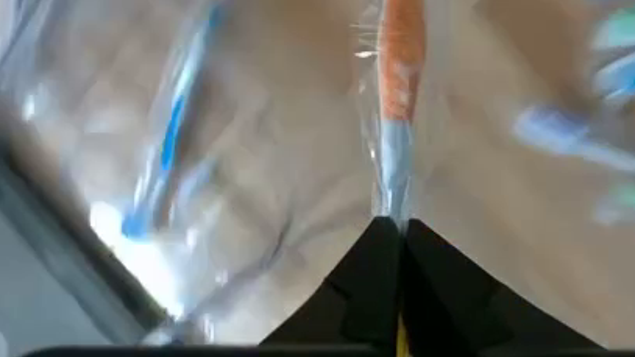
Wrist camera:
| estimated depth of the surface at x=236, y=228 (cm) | 34.9 |
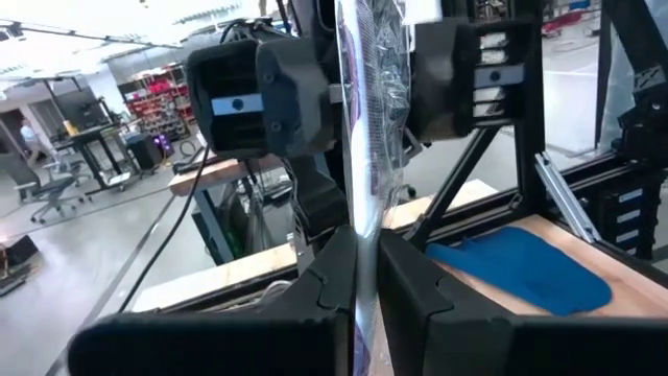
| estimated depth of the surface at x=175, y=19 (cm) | 493.8 |
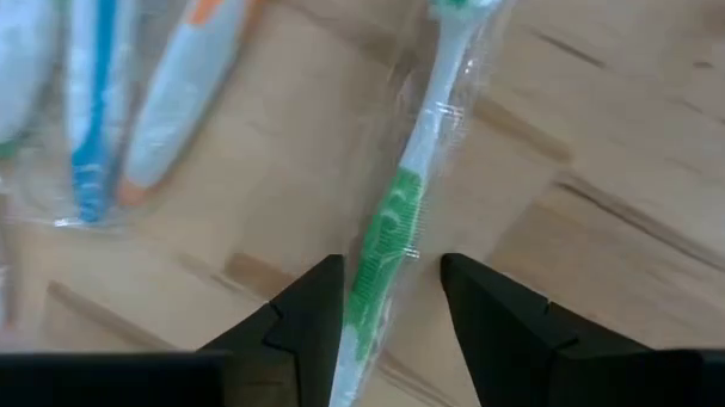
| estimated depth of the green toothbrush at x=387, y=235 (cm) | 8.7 |
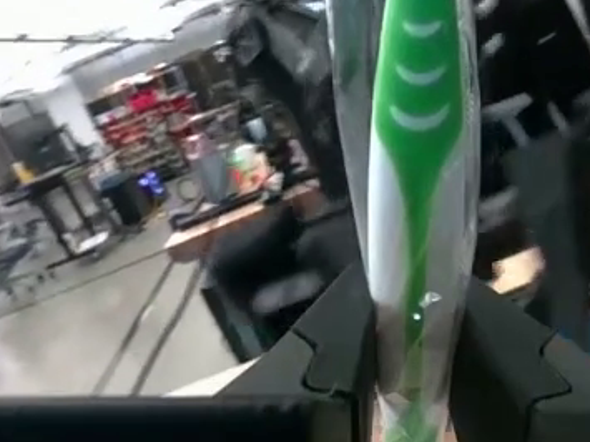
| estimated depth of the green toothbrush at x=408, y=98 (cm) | 7.3 |
